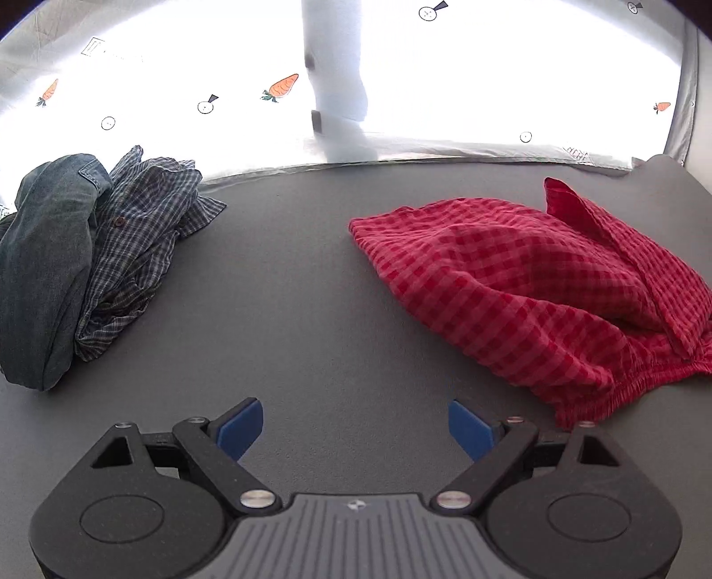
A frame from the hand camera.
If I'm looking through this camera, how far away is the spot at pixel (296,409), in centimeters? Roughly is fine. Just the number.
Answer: 26
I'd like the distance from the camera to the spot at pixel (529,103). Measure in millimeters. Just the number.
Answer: 462
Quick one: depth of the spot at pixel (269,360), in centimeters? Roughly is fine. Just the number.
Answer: 29
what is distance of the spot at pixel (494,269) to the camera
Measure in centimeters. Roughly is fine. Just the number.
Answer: 23
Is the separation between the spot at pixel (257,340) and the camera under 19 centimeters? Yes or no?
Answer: no
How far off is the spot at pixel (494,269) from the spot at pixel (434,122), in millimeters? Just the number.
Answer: 421
